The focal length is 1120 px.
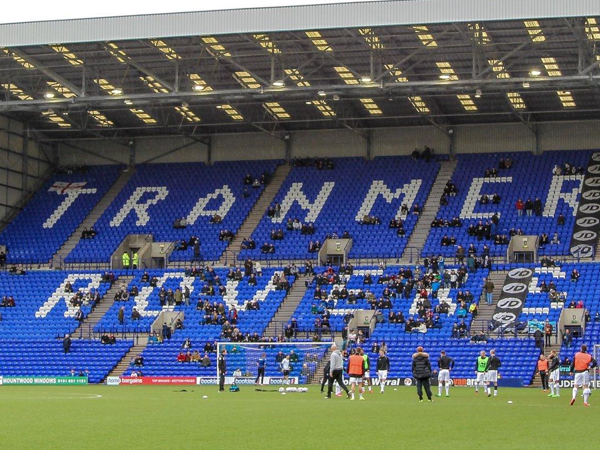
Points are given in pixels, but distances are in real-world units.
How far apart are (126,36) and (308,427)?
1260 inches

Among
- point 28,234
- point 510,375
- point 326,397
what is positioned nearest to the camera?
point 326,397

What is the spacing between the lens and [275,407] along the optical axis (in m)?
27.1

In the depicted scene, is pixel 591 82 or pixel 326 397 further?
pixel 591 82

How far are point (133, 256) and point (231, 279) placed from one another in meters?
7.49

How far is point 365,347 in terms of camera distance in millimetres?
49756

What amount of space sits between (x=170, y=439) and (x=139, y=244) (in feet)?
157

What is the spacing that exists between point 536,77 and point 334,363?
70.1 ft

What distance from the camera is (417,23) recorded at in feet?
148

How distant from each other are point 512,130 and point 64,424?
156 ft

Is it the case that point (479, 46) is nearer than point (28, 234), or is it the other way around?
point (479, 46)

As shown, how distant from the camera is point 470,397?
112 feet

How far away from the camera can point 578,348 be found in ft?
154

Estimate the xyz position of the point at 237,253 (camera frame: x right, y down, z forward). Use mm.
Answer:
(-3474, 1587, 61966)

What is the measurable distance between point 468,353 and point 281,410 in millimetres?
23469

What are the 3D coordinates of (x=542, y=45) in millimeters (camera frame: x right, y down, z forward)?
(10760, -7987, 49144)

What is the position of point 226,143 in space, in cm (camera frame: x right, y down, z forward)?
(-455, -507, 6958)

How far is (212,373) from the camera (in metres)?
49.6

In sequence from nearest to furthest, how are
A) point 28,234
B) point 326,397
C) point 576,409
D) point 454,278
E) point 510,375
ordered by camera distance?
point 576,409, point 326,397, point 510,375, point 454,278, point 28,234

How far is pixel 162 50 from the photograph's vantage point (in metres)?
51.3

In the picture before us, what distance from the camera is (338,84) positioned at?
52.1 metres

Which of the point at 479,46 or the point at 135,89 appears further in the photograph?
the point at 135,89

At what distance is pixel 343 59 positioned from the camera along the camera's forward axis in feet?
172
